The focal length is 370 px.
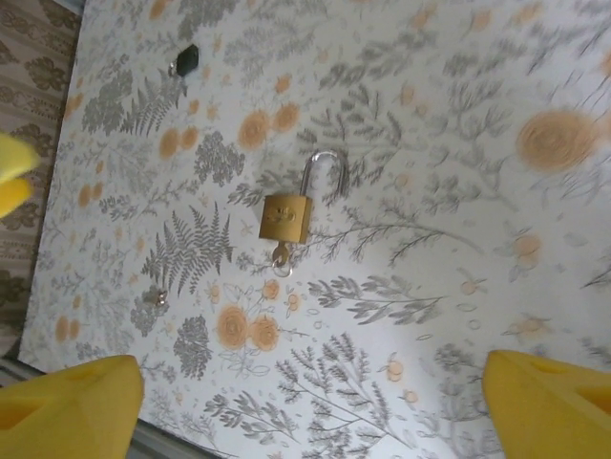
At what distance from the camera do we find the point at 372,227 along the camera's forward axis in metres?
0.28

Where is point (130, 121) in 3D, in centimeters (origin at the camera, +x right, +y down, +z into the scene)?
(-25.6, -15.4, 53.2)

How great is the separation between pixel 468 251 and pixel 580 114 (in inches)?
4.04

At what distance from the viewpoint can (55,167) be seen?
0.67 metres

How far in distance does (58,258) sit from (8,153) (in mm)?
426

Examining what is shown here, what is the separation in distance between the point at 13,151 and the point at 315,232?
21.9 centimetres

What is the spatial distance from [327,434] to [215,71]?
0.39 m

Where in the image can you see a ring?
[289,272]

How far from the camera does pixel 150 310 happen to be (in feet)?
1.41

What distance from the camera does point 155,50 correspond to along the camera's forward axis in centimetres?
52.8

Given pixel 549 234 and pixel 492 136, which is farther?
pixel 492 136

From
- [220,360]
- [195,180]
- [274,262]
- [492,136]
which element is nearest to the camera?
[492,136]

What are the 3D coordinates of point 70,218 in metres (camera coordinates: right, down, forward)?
(-0.384, -0.017, 0.595)

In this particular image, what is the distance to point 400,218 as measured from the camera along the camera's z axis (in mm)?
272

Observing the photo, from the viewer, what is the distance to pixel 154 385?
402 millimetres

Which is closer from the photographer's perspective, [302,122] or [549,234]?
[549,234]

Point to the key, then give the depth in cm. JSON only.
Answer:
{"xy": [187, 59], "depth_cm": 45.3}

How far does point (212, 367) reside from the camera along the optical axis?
1.168 ft

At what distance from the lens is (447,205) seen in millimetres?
254

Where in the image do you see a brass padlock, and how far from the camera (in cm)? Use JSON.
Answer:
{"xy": [286, 216], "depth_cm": 31.2}
